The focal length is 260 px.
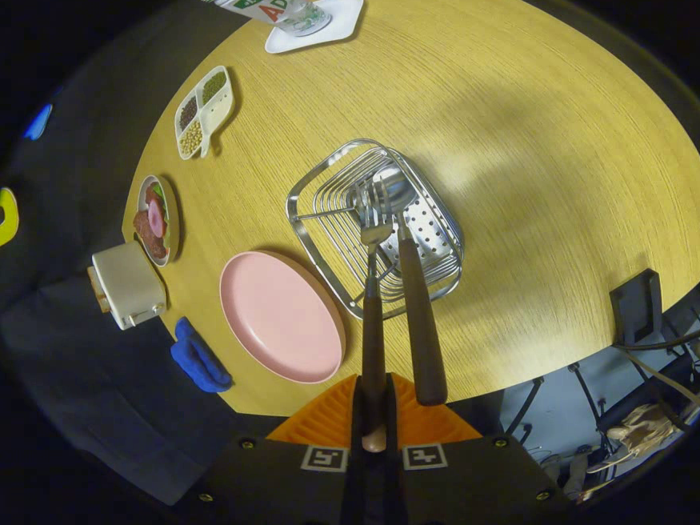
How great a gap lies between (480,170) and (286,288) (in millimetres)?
250

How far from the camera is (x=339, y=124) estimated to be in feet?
0.712

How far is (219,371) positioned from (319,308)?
38.6 centimetres

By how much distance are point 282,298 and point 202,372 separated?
378mm

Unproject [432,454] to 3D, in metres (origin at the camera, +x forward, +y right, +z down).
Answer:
(0.056, 0.024, 0.071)

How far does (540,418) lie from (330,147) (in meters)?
1.597

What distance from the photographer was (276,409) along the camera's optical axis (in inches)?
17.12

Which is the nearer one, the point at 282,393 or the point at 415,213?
the point at 415,213

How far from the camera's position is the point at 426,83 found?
0.168 metres

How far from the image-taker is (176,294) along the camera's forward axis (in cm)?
47.9

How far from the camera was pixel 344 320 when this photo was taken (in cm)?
28.5

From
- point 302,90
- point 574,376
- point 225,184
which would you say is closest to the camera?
point 302,90

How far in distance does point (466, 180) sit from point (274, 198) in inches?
7.93

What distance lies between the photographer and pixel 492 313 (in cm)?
20.8

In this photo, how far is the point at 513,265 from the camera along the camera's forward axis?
0.189 metres

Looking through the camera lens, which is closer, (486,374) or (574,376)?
(486,374)

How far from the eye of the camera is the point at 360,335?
0.923ft

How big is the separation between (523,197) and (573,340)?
174mm

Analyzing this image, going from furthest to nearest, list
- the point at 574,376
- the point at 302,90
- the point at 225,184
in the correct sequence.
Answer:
1. the point at 574,376
2. the point at 225,184
3. the point at 302,90

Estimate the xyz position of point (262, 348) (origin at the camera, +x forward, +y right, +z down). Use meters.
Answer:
(0.353, -0.136, 0.146)

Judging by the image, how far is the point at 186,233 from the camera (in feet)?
1.266

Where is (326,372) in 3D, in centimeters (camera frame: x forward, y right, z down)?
(29.8, -3.3, 15.8)
